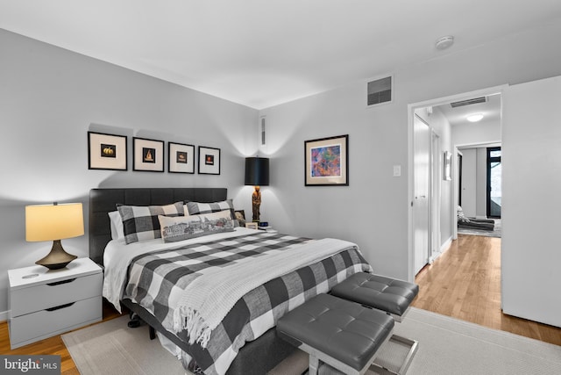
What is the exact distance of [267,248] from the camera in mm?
2469

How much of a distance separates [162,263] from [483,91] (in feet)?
11.2

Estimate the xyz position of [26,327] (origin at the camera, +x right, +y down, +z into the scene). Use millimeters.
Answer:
(-1996, 1096, 2068)

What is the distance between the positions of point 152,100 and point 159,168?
861mm

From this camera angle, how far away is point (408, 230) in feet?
10.4

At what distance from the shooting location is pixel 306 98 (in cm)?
419

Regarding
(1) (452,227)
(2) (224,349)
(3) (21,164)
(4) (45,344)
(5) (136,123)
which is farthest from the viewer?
(1) (452,227)

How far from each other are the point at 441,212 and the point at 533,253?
2.72m

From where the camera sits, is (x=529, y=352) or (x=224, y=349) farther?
(x=529, y=352)

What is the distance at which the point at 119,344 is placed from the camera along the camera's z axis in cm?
208

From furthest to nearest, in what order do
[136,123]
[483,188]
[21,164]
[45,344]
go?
1. [483,188]
2. [136,123]
3. [21,164]
4. [45,344]

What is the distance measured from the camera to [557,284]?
2.26m

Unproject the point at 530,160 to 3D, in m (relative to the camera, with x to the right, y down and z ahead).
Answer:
(2.29, -0.25, 2.41)

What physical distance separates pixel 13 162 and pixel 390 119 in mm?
4006

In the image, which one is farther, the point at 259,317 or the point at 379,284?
the point at 379,284

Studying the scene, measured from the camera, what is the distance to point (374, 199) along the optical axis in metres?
3.46

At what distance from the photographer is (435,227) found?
4.57 metres

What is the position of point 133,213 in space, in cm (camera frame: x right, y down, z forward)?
(-152, 27, 272)

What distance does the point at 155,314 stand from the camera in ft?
6.05

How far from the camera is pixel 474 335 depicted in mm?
2223

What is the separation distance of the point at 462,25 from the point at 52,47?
155 inches

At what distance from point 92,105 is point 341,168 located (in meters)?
3.13

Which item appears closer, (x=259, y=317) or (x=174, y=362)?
(x=259, y=317)
